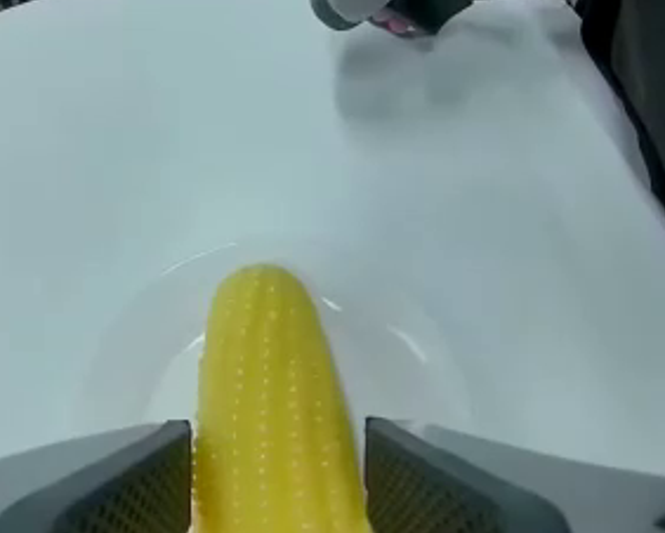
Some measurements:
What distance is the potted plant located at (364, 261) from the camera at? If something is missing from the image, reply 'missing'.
missing
